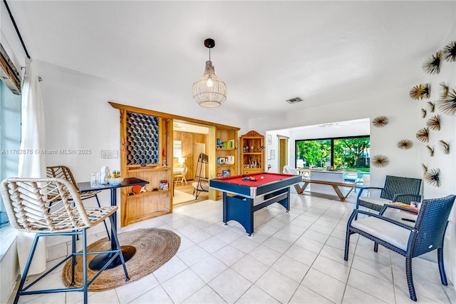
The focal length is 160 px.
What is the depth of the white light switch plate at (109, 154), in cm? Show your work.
Endpoints: (100, 154), (118, 154)
Physical span ≈ 34.1 cm
Span in the image = 118 - 100 = 18 px
Distance = focal length * physical span / span in the image = 160 * 34.1 / 18 = 303.1 cm
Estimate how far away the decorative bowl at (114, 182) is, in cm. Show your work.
Endpoints: (107, 180), (123, 178)
Physical span ≈ 19.7 cm
Span in the image = sqrt((123 - 107)^2 + (180 - 178)^2) = 16 px
Distance = focal length * physical span / span in the image = 160 * 19.7 / 16 = 197.0 cm
